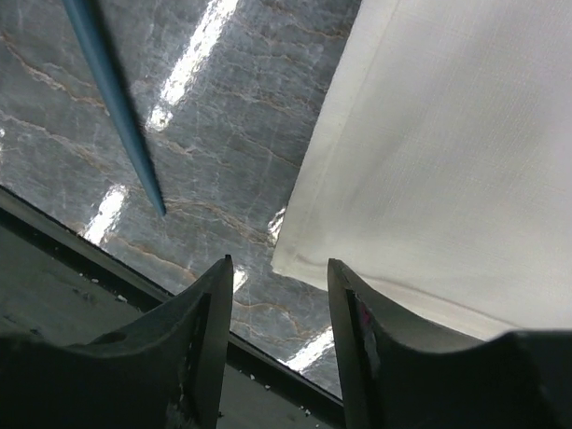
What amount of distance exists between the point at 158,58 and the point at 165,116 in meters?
0.02

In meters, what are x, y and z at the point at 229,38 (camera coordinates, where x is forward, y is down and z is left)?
(0.135, -0.065, 0.021)

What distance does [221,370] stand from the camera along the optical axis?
0.397ft

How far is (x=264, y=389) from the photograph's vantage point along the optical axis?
225 millimetres

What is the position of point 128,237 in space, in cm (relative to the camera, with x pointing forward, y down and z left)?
(18.3, 1.2, 8.0)

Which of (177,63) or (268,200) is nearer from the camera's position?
(177,63)

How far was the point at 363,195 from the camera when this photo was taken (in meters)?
0.16

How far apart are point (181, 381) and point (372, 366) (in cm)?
4.0

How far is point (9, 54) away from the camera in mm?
147

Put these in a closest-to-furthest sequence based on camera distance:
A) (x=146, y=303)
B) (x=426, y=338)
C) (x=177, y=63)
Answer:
(x=426, y=338), (x=177, y=63), (x=146, y=303)

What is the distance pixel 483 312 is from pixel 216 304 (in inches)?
5.45

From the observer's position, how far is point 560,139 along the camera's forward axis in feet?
0.45

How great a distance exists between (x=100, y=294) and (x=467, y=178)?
0.646 feet

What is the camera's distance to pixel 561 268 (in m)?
0.16

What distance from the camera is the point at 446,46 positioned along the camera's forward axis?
127 millimetres

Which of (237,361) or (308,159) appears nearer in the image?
(308,159)

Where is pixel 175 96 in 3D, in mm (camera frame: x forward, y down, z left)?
(147, -48, 45)

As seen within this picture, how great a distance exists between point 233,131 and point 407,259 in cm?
9.8

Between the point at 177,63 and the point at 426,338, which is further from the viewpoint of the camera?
the point at 177,63

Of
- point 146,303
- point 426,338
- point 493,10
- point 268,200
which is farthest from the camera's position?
point 146,303

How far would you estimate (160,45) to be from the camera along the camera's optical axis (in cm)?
13.9

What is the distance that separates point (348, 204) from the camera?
0.16 m

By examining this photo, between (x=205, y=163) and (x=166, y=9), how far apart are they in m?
0.06
